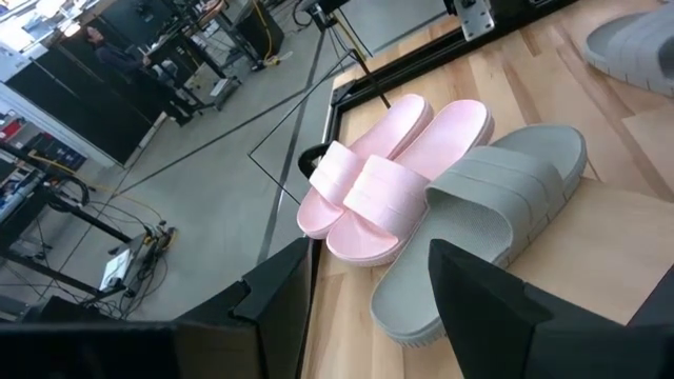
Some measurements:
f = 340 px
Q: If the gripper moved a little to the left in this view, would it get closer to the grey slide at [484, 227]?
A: no
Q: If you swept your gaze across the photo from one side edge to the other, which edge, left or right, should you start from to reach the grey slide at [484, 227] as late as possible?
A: left
